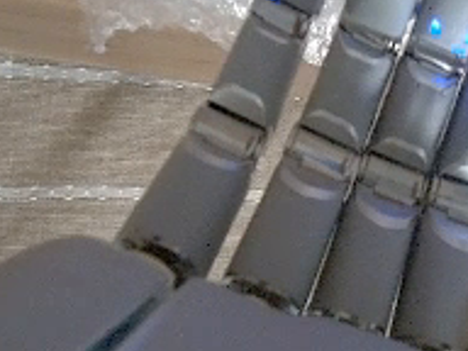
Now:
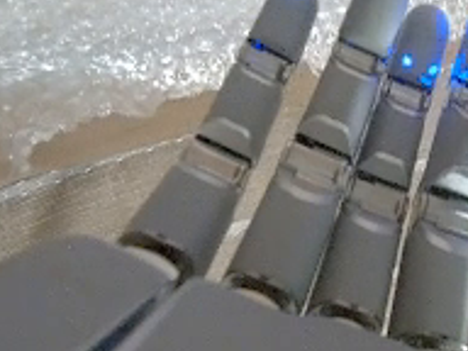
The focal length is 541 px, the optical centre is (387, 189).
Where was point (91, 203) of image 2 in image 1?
[137, 114]
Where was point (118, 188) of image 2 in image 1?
[166, 112]
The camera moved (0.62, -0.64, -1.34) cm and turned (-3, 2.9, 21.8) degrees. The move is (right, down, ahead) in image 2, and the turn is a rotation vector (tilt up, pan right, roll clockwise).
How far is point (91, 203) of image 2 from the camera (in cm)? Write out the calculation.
Same point in image 1: (137, 114)
Lens distortion: small, but non-square pixels can throw off triangulation
Depth by eye ≈ 54.3 cm
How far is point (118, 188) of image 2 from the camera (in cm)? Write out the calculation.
Same point in image 1: (166, 112)
Lens distortion: small, but non-square pixels can throw off triangulation
Depth by eye ≈ 55.4 cm
